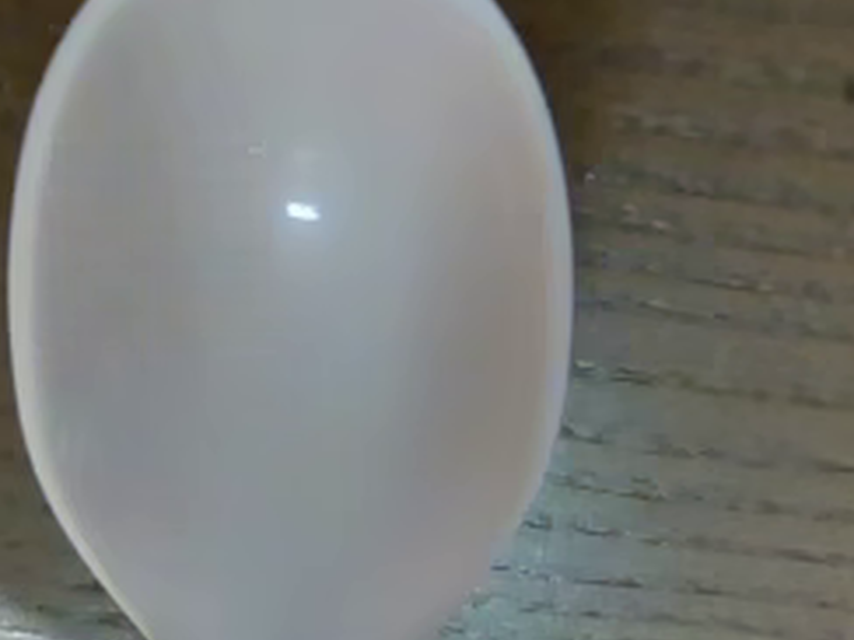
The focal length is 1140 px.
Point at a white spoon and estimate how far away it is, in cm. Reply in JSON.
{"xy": [292, 225], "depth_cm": 6.7}
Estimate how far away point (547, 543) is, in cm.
8.7
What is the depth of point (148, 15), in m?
0.062
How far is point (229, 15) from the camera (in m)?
0.062
